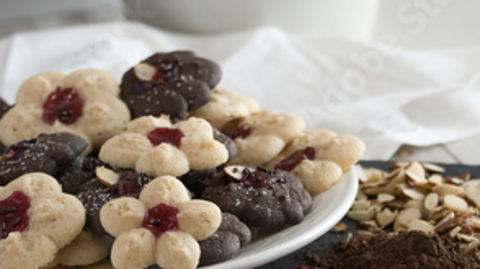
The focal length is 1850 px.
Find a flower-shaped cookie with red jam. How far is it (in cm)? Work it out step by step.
Position in the image: (66, 108)
Endpoints: (0, 119), (123, 101)
Apparent size = √((123 − 0)² + (119 − 101)²) = 124 px
Real size ≈ 5.0 cm
Distance = focal length × real size ÷ apparent size = 1850 × 5.0 ÷ 124 = 74.6 cm
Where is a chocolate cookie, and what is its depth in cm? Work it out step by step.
Position in the image: (258, 196)
Endpoints: (203, 185), (309, 207)
Apparent size = √((309 − 203)² + (207 − 185)²) = 108 px
Real size ≈ 4.1 cm
Distance = focal length × real size ÷ apparent size = 1850 × 4.1 ÷ 108 = 70.2 cm
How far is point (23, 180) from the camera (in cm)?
69.5
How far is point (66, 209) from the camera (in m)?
0.680
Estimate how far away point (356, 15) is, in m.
1.018
